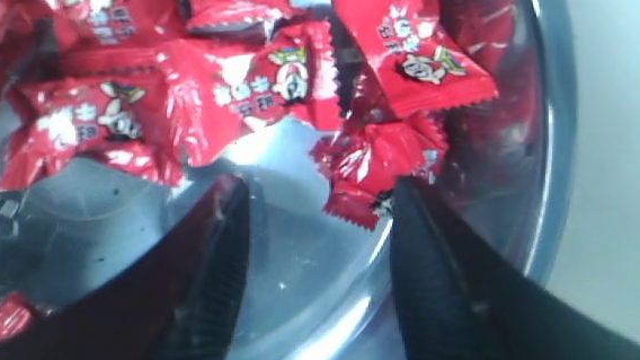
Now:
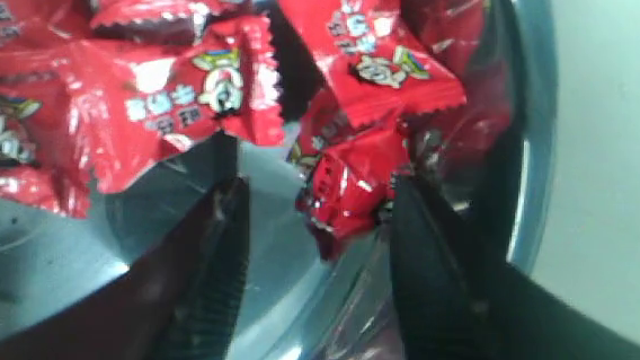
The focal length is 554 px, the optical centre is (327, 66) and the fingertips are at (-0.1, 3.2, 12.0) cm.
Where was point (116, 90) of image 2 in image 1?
[206, 80]
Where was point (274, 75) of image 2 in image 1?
[333, 70]
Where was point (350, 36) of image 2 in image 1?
[397, 38]
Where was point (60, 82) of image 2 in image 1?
[160, 74]
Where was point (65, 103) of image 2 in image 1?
[164, 91]
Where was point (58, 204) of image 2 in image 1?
[157, 174]
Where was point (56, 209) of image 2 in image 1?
[156, 178]
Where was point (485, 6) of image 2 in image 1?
[513, 14]
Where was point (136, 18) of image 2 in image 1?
[224, 21]
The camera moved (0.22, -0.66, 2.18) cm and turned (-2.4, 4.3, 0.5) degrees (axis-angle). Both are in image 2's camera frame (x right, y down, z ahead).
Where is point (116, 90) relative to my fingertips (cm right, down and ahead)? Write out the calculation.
Same point in image 1: (206, 80)
Lens distortion: small
With the camera's turn undone = (206, 80) rotated by (2.4, -4.3, -0.5) degrees = (162, 58)
Shift in x = 162 - 116 = 46 px
Pixels from centre = 162 - 327 = -165 px
Depth = (focal length * move right - pixels from centre * move ahead) / shift = (554 * 0.22 - (-165) * 2.18) / 46 = (121.88 - (-359.7)) / 46 = 481.58 / 46 = 10.5 cm
Right of the camera = (x - centre x) * depth / focal length = (116 - 327) * 10.5 / 554 = -4.0 cm
Down from the camera = (y - centre y) * depth / focal length = (90 - 66) * 10.5 / 554 = 0.5 cm
Offset = (right, down, depth) - fingertips = (-4.0, 0.5, 10.5) - (-0.1, 3.2, 12.0) = (-3.9, -2.7, -1.5) cm
Would the fingertips close on that exact spot? no
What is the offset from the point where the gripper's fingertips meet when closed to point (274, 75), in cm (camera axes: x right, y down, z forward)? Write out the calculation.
Same point in image 1: (333, 70)
Lens distortion: small
With the camera's turn undone = (333, 70) rotated by (2.4, -4.3, -0.5) degrees = (291, 47)
Shift in y = 47 - 75 = -28 px
Pixels from centre = 47 - 66 = -19 px
Depth = (focal length * move down - pixels from centre * move ahead) / shift = (554 * (-0.66) - (-19) * 2.18) / (-28) = (-365.64 - (-41.42)) / (-28) = -324.22 / (-28) = 11.6 cm
Right of the camera = (x - centre x) * depth / focal length = (274 - 327) * 11.6 / 554 = -1.1 cm
Down from the camera = (y - centre y) * depth / focal length = (75 - 66) * 11.6 / 554 = 0.2 cm
Offset = (right, down, depth) - fingertips = (-1.1, 0.2, 11.6) - (-0.1, 3.2, 12.0) = (-1.0, -3.0, -0.4) cm
Would the fingertips close on that exact spot? no
